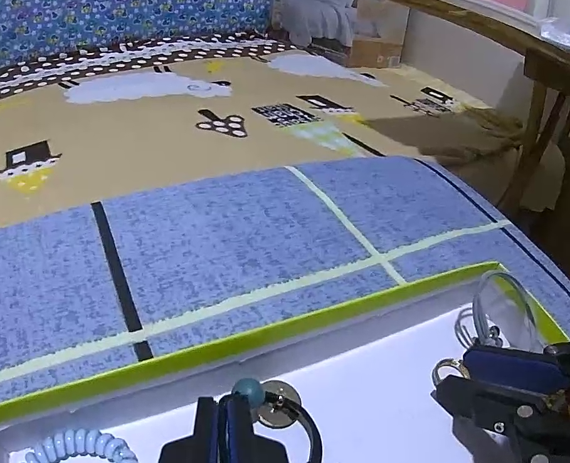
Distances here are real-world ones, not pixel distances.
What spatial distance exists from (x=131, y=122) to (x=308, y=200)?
1.370 ft

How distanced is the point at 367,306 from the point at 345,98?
2.400 feet

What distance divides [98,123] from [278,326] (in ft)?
1.815

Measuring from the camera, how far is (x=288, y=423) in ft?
0.465

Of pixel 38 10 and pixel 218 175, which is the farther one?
pixel 38 10

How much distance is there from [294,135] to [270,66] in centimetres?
51.4

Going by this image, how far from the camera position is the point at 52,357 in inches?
5.88

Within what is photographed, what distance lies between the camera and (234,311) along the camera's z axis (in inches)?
7.51

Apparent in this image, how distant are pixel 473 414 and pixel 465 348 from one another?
6.0 cm

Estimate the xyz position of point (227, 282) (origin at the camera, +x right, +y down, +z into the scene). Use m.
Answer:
(-0.031, 0.027, 0.206)

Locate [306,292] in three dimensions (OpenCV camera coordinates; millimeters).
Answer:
(12, 33, 209)

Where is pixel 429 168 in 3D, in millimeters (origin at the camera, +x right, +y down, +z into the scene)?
(151, -69, 379)

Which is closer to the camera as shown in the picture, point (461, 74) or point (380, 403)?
point (380, 403)

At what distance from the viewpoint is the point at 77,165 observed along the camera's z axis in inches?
17.41

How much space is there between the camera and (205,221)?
0.807 feet

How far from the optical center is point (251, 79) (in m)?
0.842

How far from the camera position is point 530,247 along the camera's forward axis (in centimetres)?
30.4

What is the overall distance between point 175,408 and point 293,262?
0.115 metres

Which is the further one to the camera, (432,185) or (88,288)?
(432,185)

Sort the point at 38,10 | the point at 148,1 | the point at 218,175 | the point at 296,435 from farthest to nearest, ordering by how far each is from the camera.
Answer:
1. the point at 148,1
2. the point at 38,10
3. the point at 218,175
4. the point at 296,435

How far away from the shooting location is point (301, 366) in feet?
0.541

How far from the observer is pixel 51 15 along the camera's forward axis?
0.867 m

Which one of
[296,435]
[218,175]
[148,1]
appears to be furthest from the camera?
[148,1]
